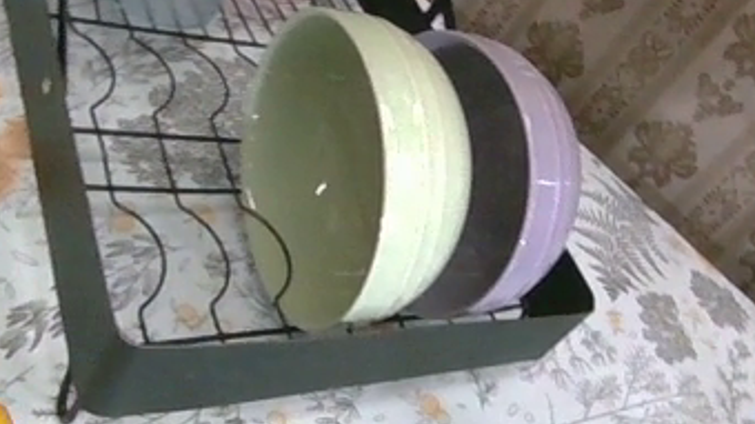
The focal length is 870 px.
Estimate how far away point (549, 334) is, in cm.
48.9
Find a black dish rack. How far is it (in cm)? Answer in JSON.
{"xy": [129, 105], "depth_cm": 49.7}
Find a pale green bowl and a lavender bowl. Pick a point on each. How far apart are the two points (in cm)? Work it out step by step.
Pale green bowl: pixel (358, 163), depth ≈ 45.8 cm
Lavender bowl: pixel (525, 194), depth ≈ 40.7 cm
Offset across the image ≈ 8.3 cm
Depth offset = 45.8 - 40.7 = 5.1 cm
Total distance = sqrt(offset across the image^2 + depth offset^2) = sqrt(8.3^2 + 5.1^2) = 9.7 cm
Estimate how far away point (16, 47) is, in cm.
45.1
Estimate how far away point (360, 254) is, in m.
0.440
